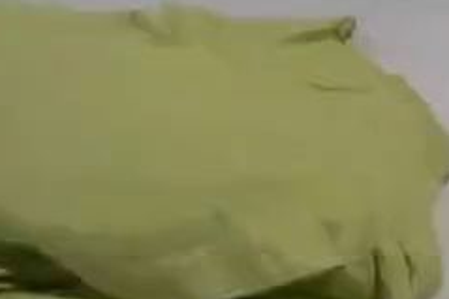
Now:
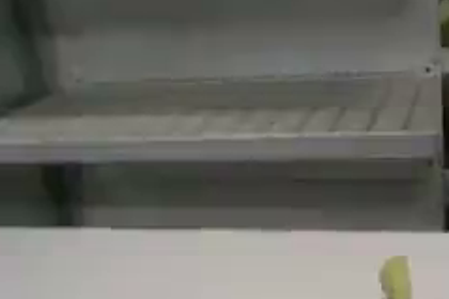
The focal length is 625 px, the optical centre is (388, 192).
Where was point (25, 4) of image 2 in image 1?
out of view
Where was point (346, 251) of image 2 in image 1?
out of view
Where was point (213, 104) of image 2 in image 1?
out of view
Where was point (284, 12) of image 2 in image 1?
out of view
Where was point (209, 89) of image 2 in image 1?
out of view
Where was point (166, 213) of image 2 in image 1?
out of view
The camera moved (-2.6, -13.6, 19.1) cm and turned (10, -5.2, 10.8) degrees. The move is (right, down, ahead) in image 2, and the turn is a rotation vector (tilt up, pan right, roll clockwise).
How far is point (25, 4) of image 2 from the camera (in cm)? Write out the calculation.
Match in image 1: out of view, so can't triangulate
Depth ≈ 131.8 cm
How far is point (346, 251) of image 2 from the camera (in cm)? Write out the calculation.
Match in image 1: out of view, so can't triangulate
Depth ≈ 48.7 cm
